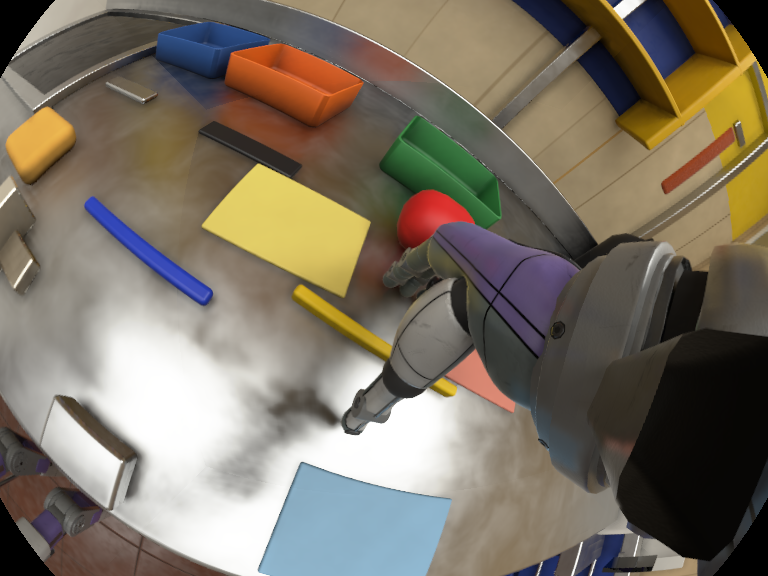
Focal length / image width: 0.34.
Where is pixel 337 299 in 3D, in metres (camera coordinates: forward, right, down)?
(0.196, -0.035, 0.009)

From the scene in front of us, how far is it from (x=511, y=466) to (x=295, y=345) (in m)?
0.25

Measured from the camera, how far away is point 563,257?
0.223ft

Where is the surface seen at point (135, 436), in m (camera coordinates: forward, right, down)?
(0.085, -0.143, 0.086)

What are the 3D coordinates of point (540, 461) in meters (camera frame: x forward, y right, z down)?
(0.232, 0.190, 0.211)

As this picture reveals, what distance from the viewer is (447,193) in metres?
0.29

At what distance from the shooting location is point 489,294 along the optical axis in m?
0.07

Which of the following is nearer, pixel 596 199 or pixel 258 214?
pixel 258 214

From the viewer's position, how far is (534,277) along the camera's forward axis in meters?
0.06

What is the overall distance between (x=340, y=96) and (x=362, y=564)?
0.45 m

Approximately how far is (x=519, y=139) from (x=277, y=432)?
1048 mm

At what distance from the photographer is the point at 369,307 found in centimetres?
20.8

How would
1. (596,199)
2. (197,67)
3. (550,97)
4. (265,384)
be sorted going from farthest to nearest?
(596,199)
(550,97)
(197,67)
(265,384)

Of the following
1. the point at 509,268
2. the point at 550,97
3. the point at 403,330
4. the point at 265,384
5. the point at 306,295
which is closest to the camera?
the point at 509,268

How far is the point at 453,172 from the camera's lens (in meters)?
0.38

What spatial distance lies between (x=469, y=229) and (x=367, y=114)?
1.157 feet

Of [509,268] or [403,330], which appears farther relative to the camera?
[403,330]

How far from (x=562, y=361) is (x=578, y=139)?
3.499 feet

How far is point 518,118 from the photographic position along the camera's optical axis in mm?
705

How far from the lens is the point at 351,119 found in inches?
12.71

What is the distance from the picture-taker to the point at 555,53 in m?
0.47

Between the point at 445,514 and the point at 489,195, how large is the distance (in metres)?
0.39

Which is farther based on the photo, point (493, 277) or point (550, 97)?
point (550, 97)
